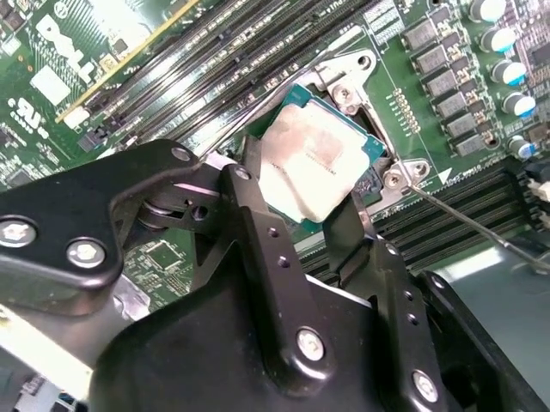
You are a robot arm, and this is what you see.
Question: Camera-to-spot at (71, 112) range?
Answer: 15.1 centimeters

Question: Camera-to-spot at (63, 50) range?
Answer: 13.9 centimeters

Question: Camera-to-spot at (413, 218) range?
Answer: 16.8 centimeters

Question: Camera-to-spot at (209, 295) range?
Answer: 7.1 centimeters

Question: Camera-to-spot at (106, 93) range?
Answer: 14.2 centimeters

